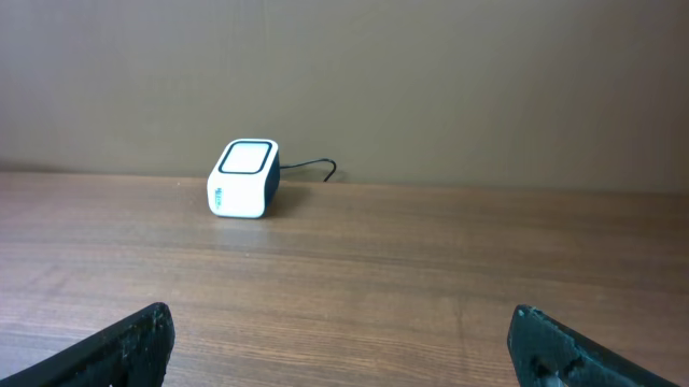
Depth of the spot at pixel column 332, row 313 from the viewer, in cm? Reply in plain English.
From the look of it, the spot at pixel column 332, row 313 is 34.7 cm from the camera.
Estimate depth: the spot at pixel column 300, row 316. Give it in cm. Reply in plain English.
From the lens, the spot at pixel column 300, row 316 is about 34.3 cm away.
How far is the spot at pixel column 377, row 194 from where the picture was taken, in cm? Reply in plain English.
From the viewpoint of this photo, the spot at pixel column 377, row 194 is 58.6 cm away.
